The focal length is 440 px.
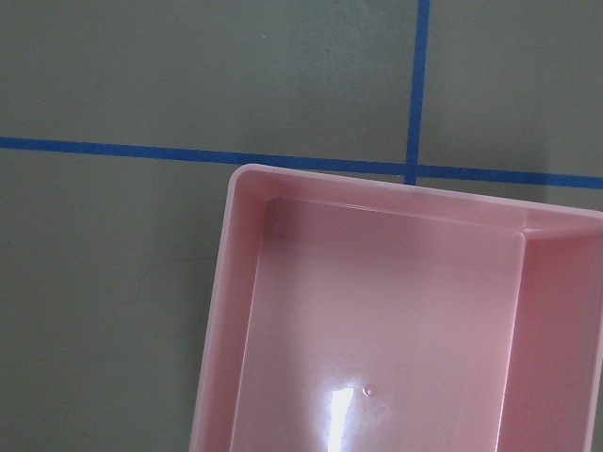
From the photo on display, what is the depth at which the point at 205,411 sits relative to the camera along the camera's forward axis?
0.29 m

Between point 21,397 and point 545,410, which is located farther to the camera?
point 21,397

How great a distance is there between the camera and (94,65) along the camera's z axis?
397mm

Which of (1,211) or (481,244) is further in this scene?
(1,211)

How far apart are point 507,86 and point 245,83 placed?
0.23 meters

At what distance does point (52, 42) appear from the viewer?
0.40m

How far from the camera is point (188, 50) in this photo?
392 mm

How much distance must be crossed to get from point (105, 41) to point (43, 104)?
0.08m

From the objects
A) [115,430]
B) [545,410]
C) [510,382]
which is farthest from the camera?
[115,430]

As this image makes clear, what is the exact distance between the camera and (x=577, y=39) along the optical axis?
0.37m

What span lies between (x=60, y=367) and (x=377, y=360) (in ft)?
0.93

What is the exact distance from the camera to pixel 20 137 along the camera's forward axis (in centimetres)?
39.9

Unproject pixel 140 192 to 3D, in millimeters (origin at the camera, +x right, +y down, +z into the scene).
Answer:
(-145, -29, 392)

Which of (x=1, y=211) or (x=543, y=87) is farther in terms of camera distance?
(x=1, y=211)

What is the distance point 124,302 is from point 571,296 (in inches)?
14.06

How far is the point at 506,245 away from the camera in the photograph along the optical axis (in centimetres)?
36.8

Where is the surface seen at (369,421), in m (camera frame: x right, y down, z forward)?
(0.057, 0.168, 0.372)

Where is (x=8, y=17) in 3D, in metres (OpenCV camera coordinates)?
(-0.274, -0.193, 0.403)

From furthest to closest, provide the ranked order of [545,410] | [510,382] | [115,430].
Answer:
[115,430] → [510,382] → [545,410]

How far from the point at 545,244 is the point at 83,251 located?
0.39 m

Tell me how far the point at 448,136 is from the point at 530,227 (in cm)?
10.1

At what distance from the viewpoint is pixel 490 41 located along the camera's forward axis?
37.7 cm

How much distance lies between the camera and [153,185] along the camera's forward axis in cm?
39.1
